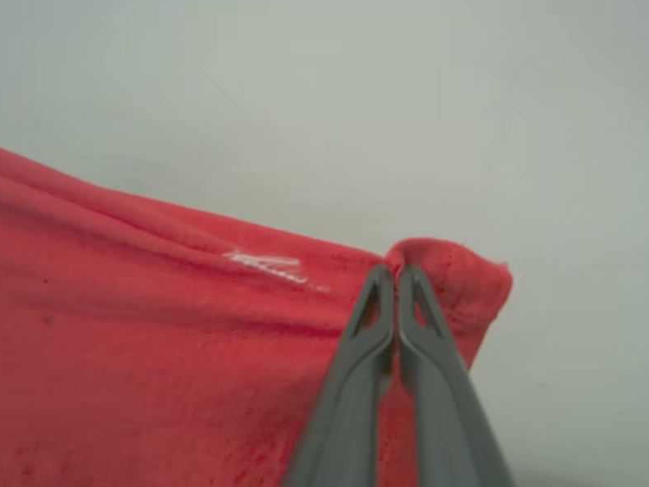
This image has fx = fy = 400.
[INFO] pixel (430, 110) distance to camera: 15.7 in
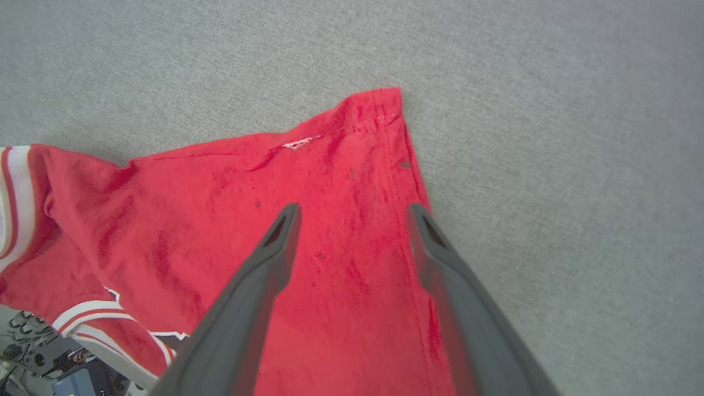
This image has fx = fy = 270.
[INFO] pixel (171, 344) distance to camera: 7.4 in
